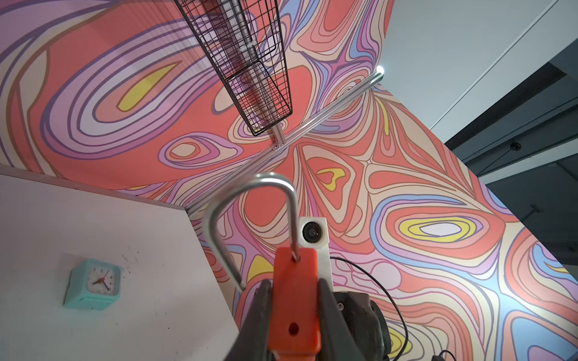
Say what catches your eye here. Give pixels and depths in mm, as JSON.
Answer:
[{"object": "shackle", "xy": [265, 178], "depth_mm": 67}]

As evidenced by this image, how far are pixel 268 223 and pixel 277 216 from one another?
0.044m

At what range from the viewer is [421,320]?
2.037 feet

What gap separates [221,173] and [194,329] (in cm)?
46.2

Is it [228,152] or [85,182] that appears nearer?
[85,182]

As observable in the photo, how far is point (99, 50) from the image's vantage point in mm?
319

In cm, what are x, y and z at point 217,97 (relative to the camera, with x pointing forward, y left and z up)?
(51.6, 18.8, 19.1)

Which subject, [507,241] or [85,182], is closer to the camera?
[85,182]

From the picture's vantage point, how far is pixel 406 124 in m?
0.796

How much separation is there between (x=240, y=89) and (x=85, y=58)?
0.266m

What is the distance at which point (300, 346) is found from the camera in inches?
2.99

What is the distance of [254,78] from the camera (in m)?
0.472

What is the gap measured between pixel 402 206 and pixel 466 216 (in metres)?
0.198

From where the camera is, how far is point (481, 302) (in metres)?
0.611

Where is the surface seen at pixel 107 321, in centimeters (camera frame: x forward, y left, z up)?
(33.3, 30.4, -22.2)

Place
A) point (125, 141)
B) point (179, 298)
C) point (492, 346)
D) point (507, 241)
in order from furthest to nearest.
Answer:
point (507, 241)
point (492, 346)
point (179, 298)
point (125, 141)

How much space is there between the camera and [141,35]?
336 millimetres

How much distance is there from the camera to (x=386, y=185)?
739mm
